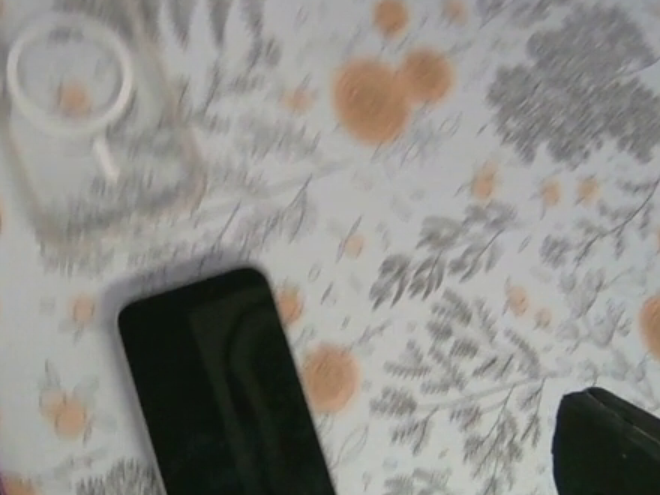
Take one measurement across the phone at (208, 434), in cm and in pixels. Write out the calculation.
Real size ≈ 6.9 cm
Endpoints: (153, 452), (306, 405)
Size in pixels = √((306 − 153)² + (452 − 405)²) = 160 px
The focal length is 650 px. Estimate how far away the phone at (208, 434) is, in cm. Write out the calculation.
Distance from the camera = focal length × real size / size in pixels = 650 × 6.9 / 160 = 28.0 cm
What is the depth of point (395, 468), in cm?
29.7
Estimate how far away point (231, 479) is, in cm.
26.6
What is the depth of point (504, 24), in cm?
38.7
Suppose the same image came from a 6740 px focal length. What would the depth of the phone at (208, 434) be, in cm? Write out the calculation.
Distance from the camera = focal length × real size / size in pixels = 6740 × 6.9 / 160 = 290.7 cm
